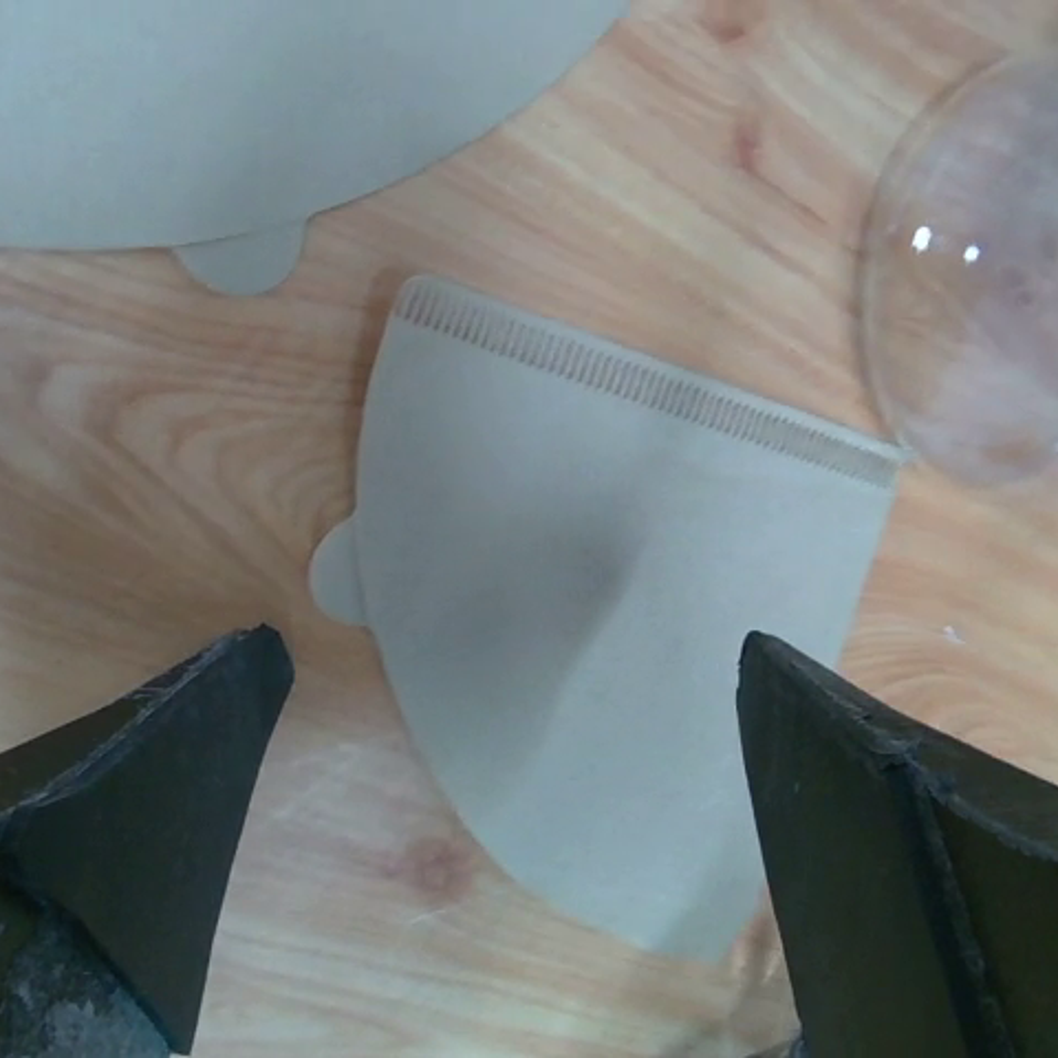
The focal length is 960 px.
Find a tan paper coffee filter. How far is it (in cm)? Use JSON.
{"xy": [591, 640], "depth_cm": 17.7}
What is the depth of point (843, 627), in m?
0.20
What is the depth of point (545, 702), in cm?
17.6
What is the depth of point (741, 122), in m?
0.17
